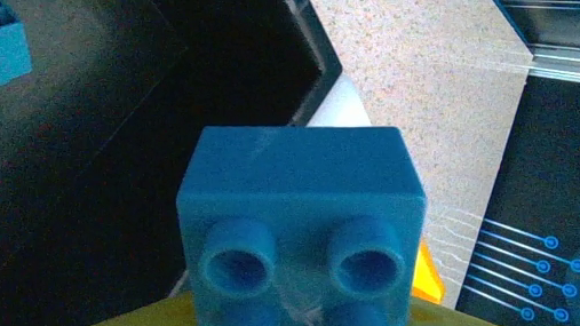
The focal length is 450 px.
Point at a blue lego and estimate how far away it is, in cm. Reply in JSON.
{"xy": [301, 219], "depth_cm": 6.1}
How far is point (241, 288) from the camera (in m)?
0.062
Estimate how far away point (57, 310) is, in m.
0.143
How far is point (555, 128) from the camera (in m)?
0.645
